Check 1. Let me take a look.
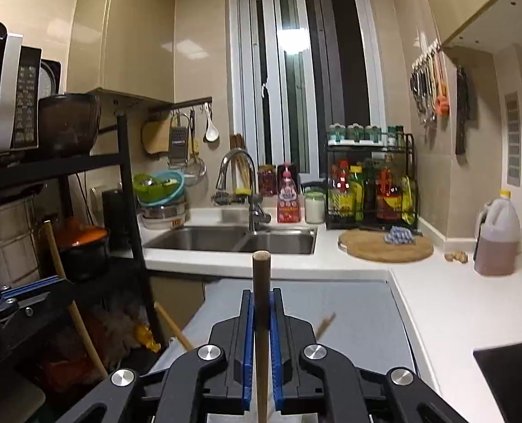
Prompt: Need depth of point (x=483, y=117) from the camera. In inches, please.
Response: 25.7

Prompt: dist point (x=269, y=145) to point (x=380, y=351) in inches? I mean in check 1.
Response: 46.3

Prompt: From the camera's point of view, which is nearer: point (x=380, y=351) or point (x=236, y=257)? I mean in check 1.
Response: point (x=380, y=351)

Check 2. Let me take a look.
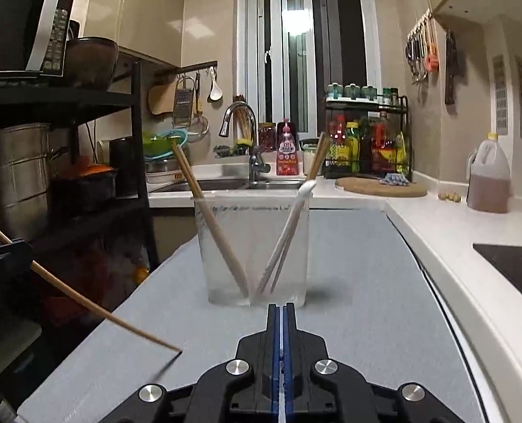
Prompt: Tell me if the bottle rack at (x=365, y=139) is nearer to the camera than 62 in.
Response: yep

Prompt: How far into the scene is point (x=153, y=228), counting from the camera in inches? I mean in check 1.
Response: 51.0

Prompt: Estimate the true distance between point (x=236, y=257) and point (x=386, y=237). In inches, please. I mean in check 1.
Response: 21.3

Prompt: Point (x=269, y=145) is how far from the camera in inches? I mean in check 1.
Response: 56.8

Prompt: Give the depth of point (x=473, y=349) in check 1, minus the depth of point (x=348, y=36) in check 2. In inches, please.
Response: -35.5

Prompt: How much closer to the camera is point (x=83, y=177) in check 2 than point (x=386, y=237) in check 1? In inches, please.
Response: 8.7

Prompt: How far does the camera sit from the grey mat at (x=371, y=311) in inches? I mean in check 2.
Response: 13.1

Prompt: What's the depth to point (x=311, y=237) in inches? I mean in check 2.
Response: 24.3

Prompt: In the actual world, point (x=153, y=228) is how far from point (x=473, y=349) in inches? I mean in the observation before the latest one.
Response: 52.1

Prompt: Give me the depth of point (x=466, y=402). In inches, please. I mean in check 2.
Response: 6.3

